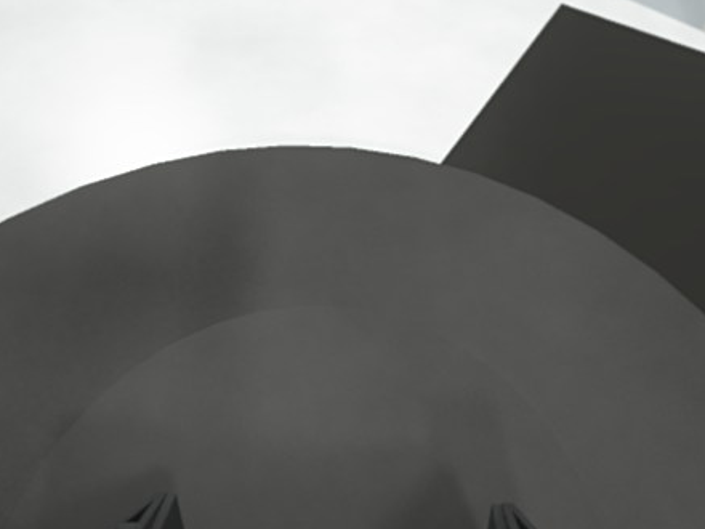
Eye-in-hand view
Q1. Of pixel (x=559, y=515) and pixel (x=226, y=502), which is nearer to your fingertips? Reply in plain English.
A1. It would be pixel (x=226, y=502).

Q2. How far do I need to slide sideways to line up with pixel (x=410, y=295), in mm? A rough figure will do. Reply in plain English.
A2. It comes to 18 mm right.

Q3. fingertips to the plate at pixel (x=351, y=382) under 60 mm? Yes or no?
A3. Yes.

